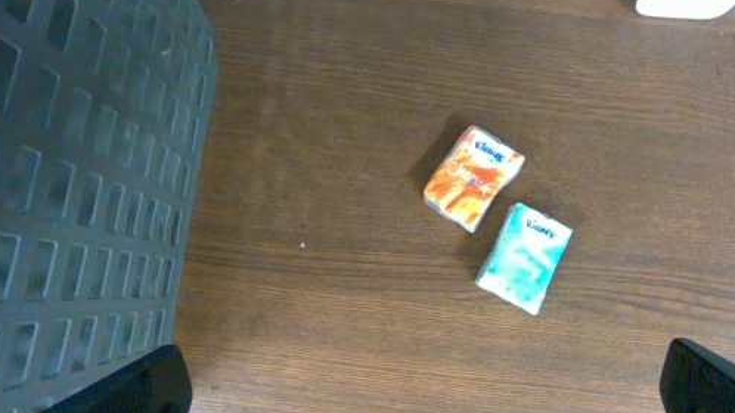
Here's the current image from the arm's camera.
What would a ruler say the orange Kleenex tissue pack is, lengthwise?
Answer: The length of the orange Kleenex tissue pack is about 8.0cm.
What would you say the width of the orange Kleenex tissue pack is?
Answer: A gripper closing on the orange Kleenex tissue pack needs an opening of about 5.0cm.
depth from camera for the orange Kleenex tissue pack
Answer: From the viewpoint of this photo, the orange Kleenex tissue pack is 39.9cm away.
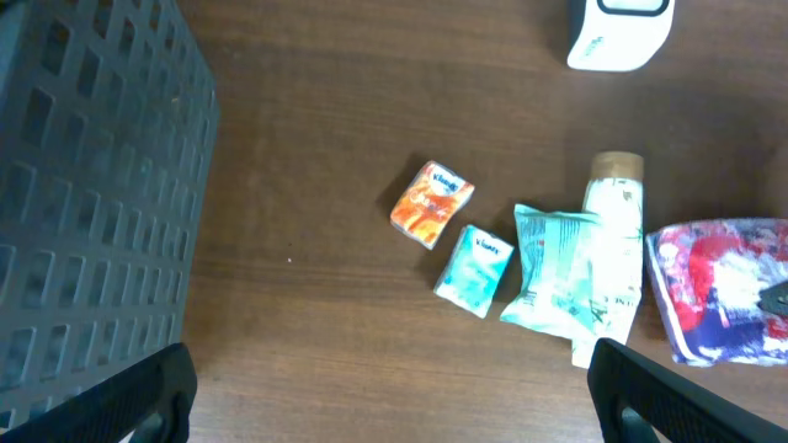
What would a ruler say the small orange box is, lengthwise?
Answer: The length of the small orange box is about 7.8cm.
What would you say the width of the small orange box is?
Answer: A gripper closing on the small orange box needs an opening of about 5.0cm.
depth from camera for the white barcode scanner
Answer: From the viewpoint of this photo, the white barcode scanner is 40.2cm away.
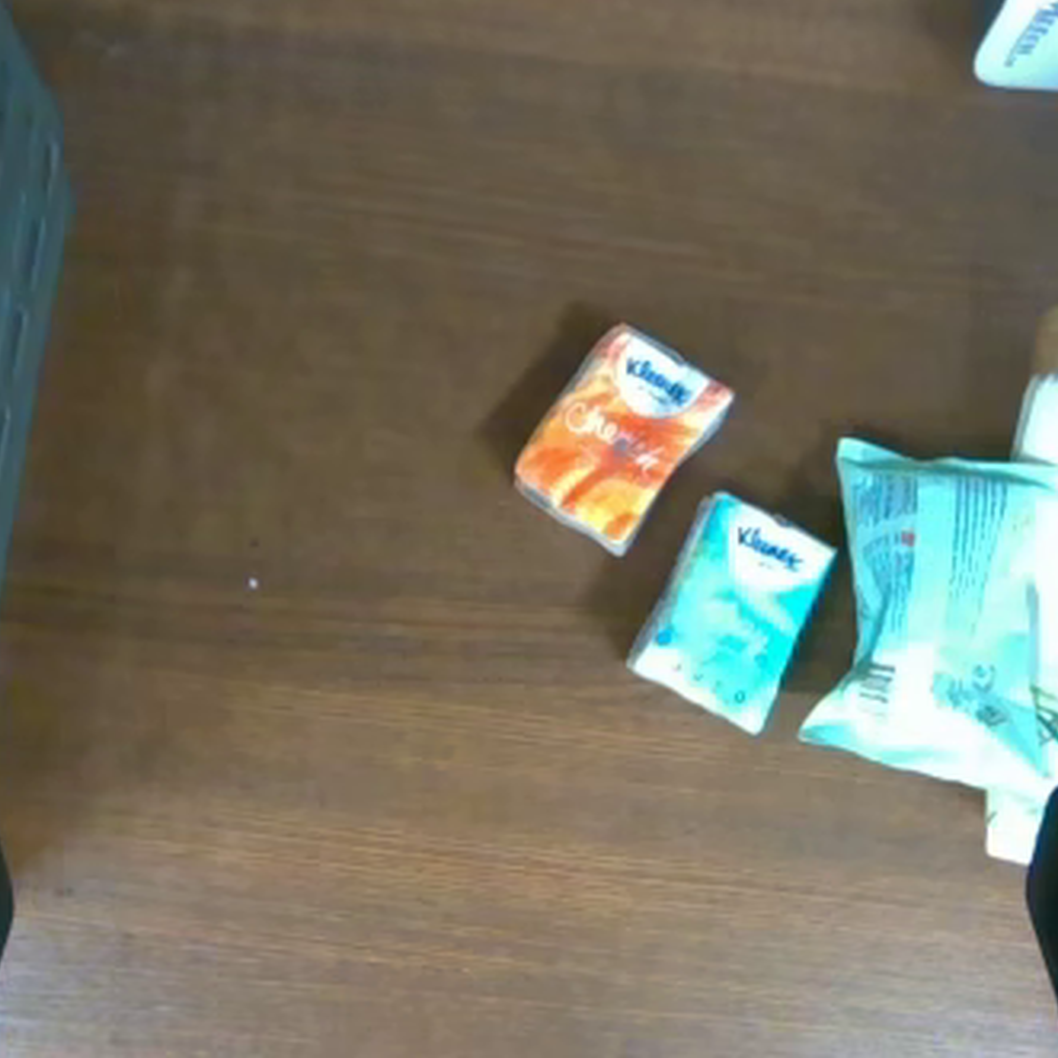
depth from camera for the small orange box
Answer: From the viewpoint of this photo, the small orange box is 39.6cm away.
